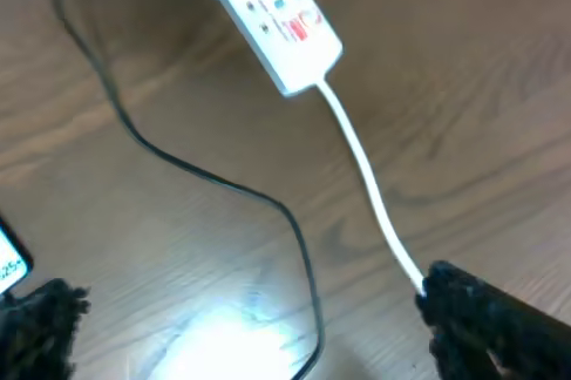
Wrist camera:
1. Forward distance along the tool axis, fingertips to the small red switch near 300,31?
The small red switch near 300,31: 27.1 centimetres.
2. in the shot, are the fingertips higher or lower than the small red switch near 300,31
The fingertips are lower in the shot.
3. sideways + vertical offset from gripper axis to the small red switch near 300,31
Go 5.1 centimetres to the right and 4.3 centimetres up.
